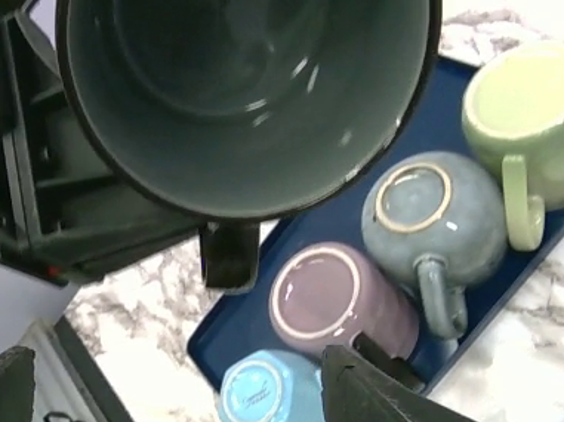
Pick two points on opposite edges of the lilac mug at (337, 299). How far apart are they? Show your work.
Physical span ~ 10.2 cm
Edge pixels: (270, 298), (409, 301)
Apparent span = sqrt((409 - 270)**2 + (301 - 298)**2) = 139 px
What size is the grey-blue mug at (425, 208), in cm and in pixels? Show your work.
Physical span ~ 10.0 cm
Edge pixels: (392, 167), (483, 280)
Apparent span = sqrt((483 - 392)**2 + (280 - 167)**2) = 145 px
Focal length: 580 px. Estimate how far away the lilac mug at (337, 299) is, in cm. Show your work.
Depth = focal length * physical span / apparent span = 580 * 10.2 / 139 = 42.6 cm
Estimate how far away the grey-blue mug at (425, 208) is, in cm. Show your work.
Depth = focal length * physical span / apparent span = 580 * 10.0 / 145 = 40.0 cm
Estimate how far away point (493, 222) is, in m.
0.38
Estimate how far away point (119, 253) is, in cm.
22.1
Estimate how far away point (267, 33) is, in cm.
17.3
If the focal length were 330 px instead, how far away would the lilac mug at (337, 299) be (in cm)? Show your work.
Depth = focal length * physical span / apparent span = 330 * 10.2 / 139 = 24.2 cm
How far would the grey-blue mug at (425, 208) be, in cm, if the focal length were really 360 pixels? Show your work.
Depth = focal length * physical span / apparent span = 360 * 10.0 / 145 = 24.8 cm
